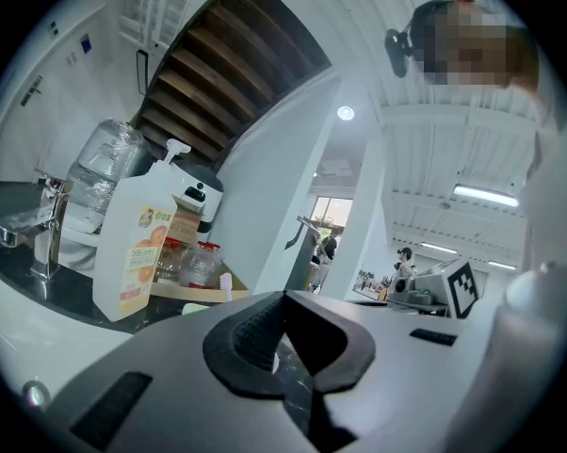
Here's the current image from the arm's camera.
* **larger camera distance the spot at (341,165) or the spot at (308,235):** the spot at (341,165)
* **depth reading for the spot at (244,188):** 3.9 ft
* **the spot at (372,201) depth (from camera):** 4.2 ft
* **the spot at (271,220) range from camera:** 2.7 ft
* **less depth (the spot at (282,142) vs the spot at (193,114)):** the spot at (282,142)
